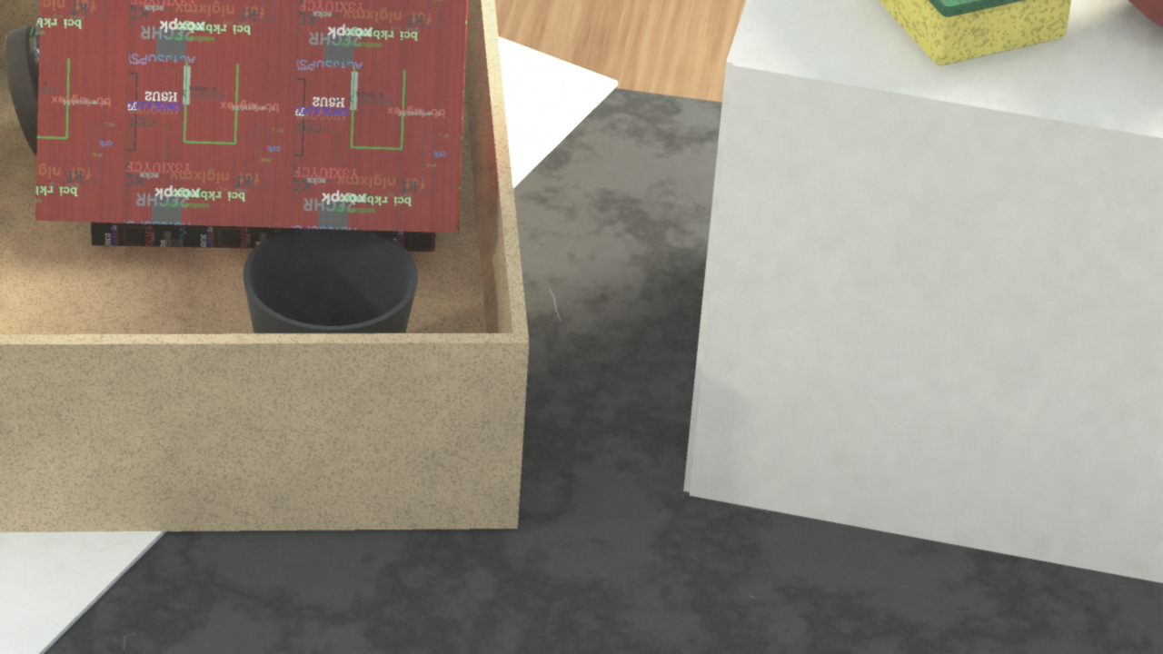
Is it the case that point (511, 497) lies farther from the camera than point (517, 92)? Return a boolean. False
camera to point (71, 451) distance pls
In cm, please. Approx. 180 cm
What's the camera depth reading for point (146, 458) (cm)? Approx. 181 cm
